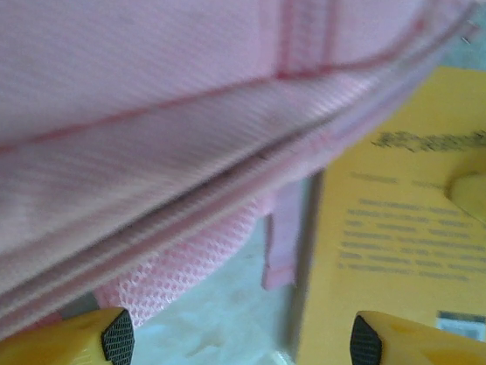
fingertip approach offset of the pink strap near (283, 221) = 117 mm
gripper lateral delta to the pink strap near (283, 221) = Right 26 mm
